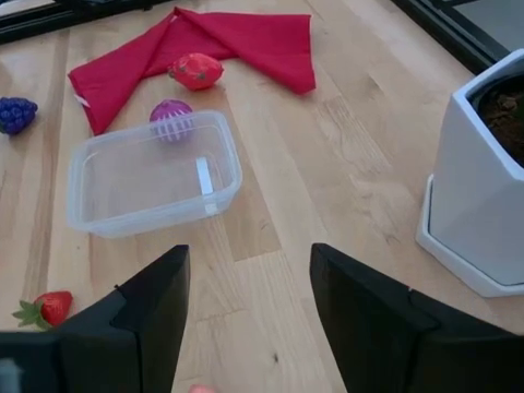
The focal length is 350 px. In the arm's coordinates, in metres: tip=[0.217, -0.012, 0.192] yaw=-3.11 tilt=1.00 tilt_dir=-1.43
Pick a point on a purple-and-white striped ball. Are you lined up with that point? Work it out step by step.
Purple-and-white striped ball: pixel (174, 131)
Going straight down, the gripper lands at: (273, 374)
Offset right in the image: about -0.089 m
Offset up in the image: about 0.251 m
Image right, in the arm's axes = (cos(yaw), sin(yaw)) = (cos(-3.11), sin(-3.11)) = (-1.000, -0.032)
Image up, in the arm's axes = (-sin(yaw), cos(yaw)) = (0.032, -1.000)
Move = offset right * image right + offset up * image up = -0.089 * (-1.000, -0.032) + 0.251 * (0.032, -1.000) = (0.097, -0.248) m
Target = tip + move = (0.217, -0.012) + (0.097, -0.248) = (0.314, -0.260) m
Length of the move = sqrt(0.097^2 + (-0.248)^2) = 0.266 m
Lined up (within 0.02 m)? 0.266 >= 0.02, so no
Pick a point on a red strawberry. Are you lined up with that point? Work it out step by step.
Red strawberry: pixel (45, 312)
Going straight down, the gripper lands at: (273, 374)
Offset right in the image: about -0.196 m
Offset up in the image: about 0.050 m
Image right, in the arm's axes = (cos(yaw), sin(yaw)) = (cos(-3.11), sin(-3.11)) = (-1.000, -0.032)
Image up, in the arm's axes = (-sin(yaw), cos(yaw)) = (0.032, -1.000)
Move = offset right * image right + offset up * image up = -0.196 * (-1.000, -0.032) + 0.050 * (0.032, -1.000) = (0.198, -0.044) m
Target = tip + move = (0.217, -0.012) + (0.198, -0.044) = (0.415, -0.056) m
Length of the move = sqrt(0.198^2 + (-0.044)^2) = 0.203 m
Lined up (within 0.02 m)? 0.203 >= 0.02, so no
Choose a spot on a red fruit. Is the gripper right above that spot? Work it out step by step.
Red fruit: pixel (195, 70)
Going straight down, the gripper lands at: (273, 374)
Offset right in the image: about -0.067 m
Offset up in the image: about 0.363 m
Image right, in the arm's axes = (cos(yaw), sin(yaw)) = (cos(-3.11), sin(-3.11)) = (-1.000, -0.032)
Image up, in the arm's axes = (-sin(yaw), cos(yaw)) = (0.032, -1.000)
Move = offset right * image right + offset up * image up = -0.067 * (-1.000, -0.032) + 0.363 * (0.032, -1.000) = (0.079, -0.361) m
Target = tip + move = (0.217, -0.012) + (0.079, -0.361) = (0.296, -0.373) m
Length of the move = sqrt(0.079^2 + (-0.361)^2) = 0.370 m
Lined up (within 0.02 m)? 0.370 >= 0.02, so no
